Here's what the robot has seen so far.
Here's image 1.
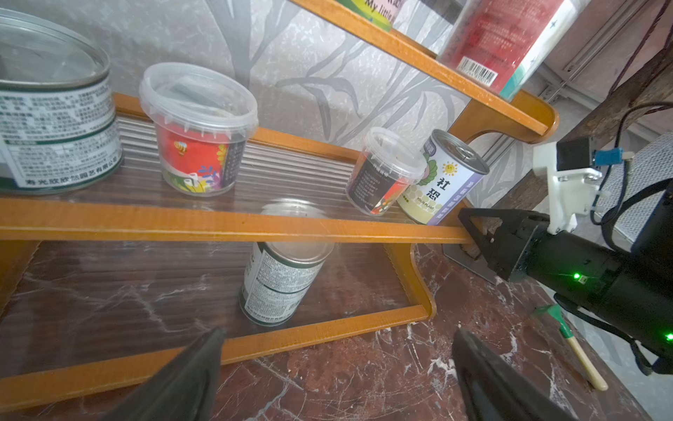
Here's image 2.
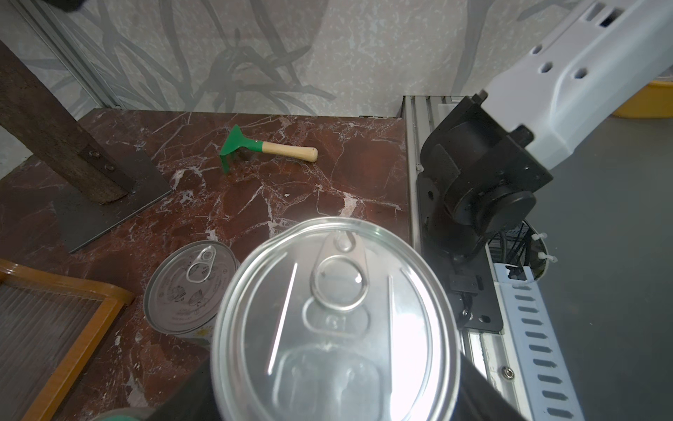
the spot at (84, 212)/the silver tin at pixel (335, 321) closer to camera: the silver tin at pixel (335, 321)
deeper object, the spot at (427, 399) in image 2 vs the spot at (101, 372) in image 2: the spot at (101, 372) in image 2
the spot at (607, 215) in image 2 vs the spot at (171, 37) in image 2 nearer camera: the spot at (607, 215) in image 2
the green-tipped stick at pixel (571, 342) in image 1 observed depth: 49.0 cm
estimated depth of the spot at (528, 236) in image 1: 24.1 cm
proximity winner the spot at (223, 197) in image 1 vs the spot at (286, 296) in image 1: the spot at (223, 197) in image 1
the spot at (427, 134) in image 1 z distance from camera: 68.7 cm
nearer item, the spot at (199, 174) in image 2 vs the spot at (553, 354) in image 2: the spot at (553, 354) in image 2
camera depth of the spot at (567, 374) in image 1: 46.0 cm
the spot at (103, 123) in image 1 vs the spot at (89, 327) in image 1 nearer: the spot at (103, 123) in image 1
